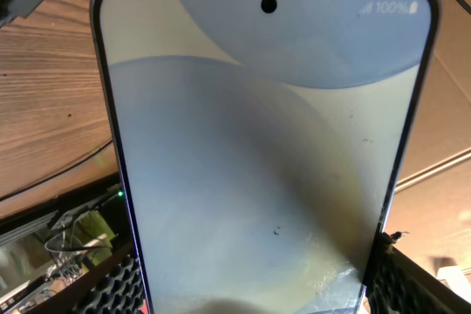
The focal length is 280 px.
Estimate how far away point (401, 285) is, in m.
0.073
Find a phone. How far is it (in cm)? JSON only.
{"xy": [262, 88], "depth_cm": 7.0}
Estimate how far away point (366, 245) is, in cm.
8.8
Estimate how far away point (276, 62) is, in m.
0.067
